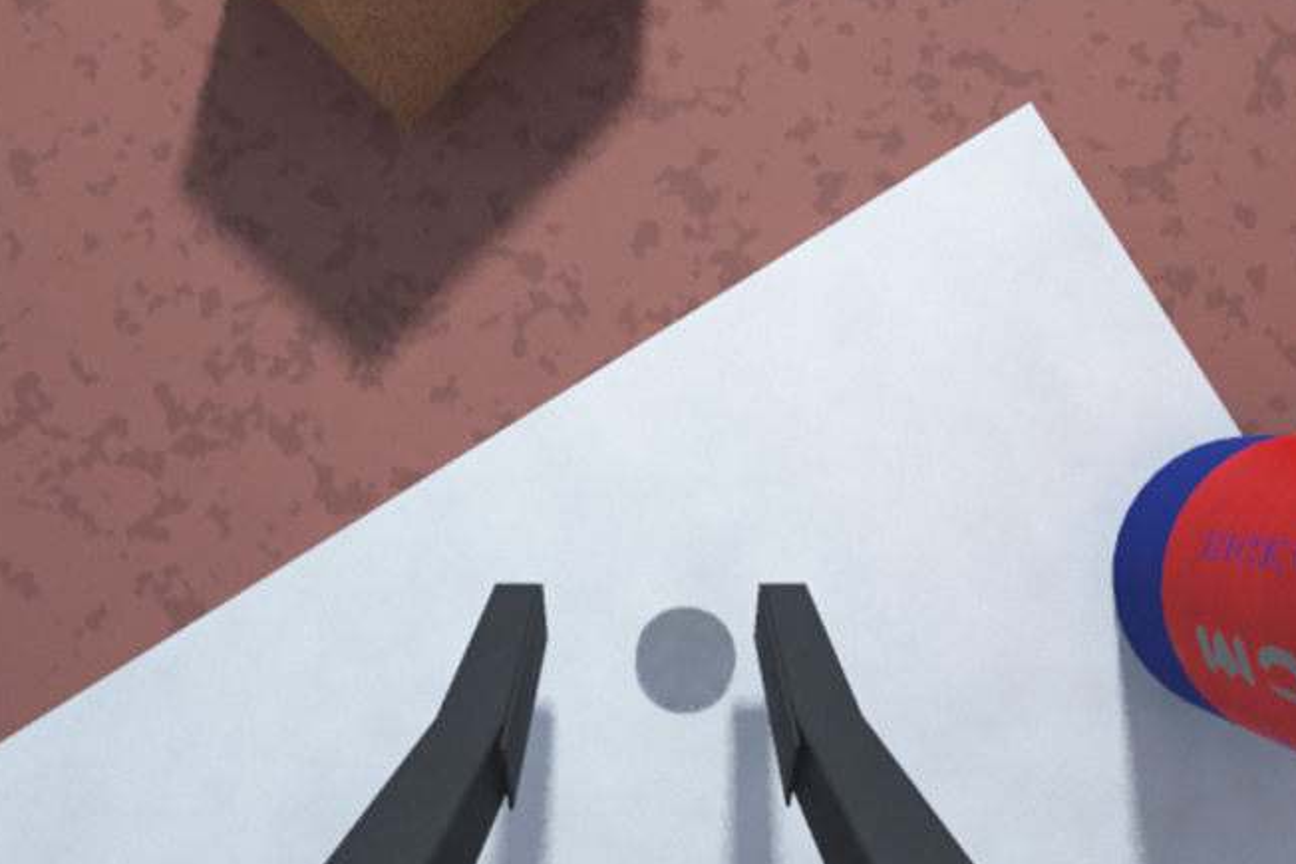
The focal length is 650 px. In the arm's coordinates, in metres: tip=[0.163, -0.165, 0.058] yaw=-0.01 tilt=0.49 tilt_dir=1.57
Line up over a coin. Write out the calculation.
Coin: pixel (684, 656)
Where the gripper would land: (651, 582)
Offset right in the picture ≈ 0.008 m
Offset up in the picture ≈ -0.016 m
Picture right, in the arm's axes = (cos(yaw), sin(yaw)) = (cos(-0.01), sin(-0.01)) = (1.000, -0.010)
Picture up, in the arm's axes = (-sin(yaw), cos(yaw)) = (0.010, 1.000)
Move = offset right * picture right + offset up * picture up = 0.008 * (1.000, -0.010) + (-0.016) * (0.010, 1.000) = (0.008, -0.016) m
Target = tip + move = (0.163, -0.165) + (0.008, -0.016) = (0.171, -0.181) m
Distance to move = sqrt(0.008^2 + (-0.016)^2) = 0.018 m
Lined up before moving (within 0.02 m)? 0.018 < 0.02, so yes
